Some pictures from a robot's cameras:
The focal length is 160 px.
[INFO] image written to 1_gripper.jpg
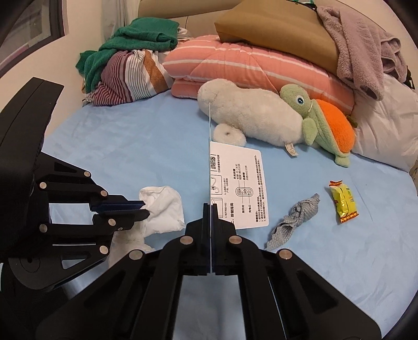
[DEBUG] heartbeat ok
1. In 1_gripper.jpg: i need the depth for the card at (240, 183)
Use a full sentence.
The distance from the camera to the card at (240, 183) is 15.7 cm.
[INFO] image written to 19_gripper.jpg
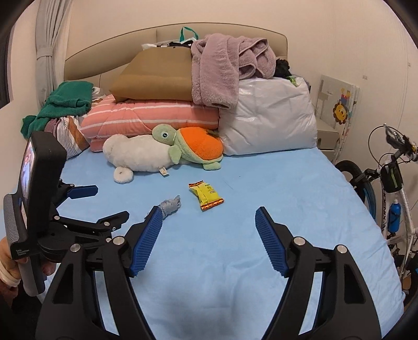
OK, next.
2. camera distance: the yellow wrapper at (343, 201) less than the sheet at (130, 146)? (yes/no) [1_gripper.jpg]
yes
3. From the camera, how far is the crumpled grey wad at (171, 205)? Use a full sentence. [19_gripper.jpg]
The depth of the crumpled grey wad at (171, 205) is 38.8 cm.
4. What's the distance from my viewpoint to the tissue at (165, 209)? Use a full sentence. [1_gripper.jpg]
The tissue at (165, 209) lies at roughly 16.8 cm from the camera.
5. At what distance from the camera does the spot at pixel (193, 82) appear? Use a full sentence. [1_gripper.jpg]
The range from the camera to the spot at pixel (193, 82) is 46.5 cm.
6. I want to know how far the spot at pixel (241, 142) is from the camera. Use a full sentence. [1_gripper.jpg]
The image puts the spot at pixel (241, 142) at a depth of 34.0 cm.
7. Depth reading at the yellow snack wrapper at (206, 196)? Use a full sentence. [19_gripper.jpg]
The z-distance from the camera to the yellow snack wrapper at (206, 196) is 41.9 cm.
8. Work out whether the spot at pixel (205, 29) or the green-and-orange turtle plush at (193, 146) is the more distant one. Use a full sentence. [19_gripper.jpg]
Given the spot at pixel (205, 29) and the green-and-orange turtle plush at (193, 146), the farther one from the lens is the spot at pixel (205, 29).
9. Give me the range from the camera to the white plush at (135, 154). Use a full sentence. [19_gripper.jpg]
In camera coordinates, the white plush at (135, 154) has a depth of 47.9 cm.
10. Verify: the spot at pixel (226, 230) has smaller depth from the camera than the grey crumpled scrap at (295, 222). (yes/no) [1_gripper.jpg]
yes
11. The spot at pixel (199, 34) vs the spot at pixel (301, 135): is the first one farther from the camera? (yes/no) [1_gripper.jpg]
yes
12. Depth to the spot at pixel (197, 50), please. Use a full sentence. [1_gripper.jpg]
Relative to the camera, the spot at pixel (197, 50) sits at a depth of 38.7 cm.
